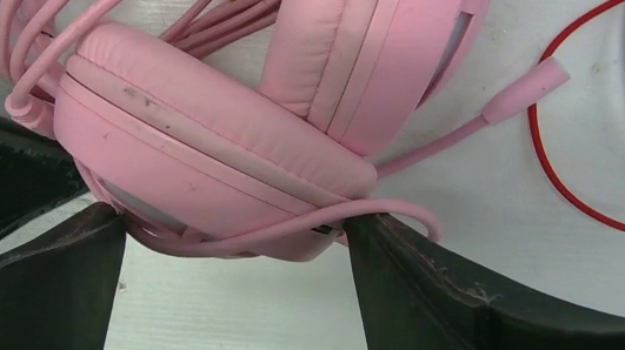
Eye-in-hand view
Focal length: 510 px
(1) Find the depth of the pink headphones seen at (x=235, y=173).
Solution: Close to 11.8 cm.
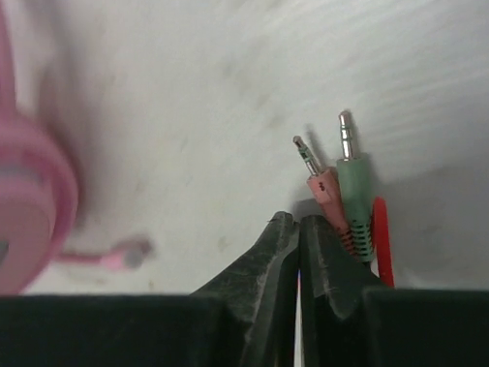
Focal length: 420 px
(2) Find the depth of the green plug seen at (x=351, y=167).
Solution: Close to 12.7 cm.
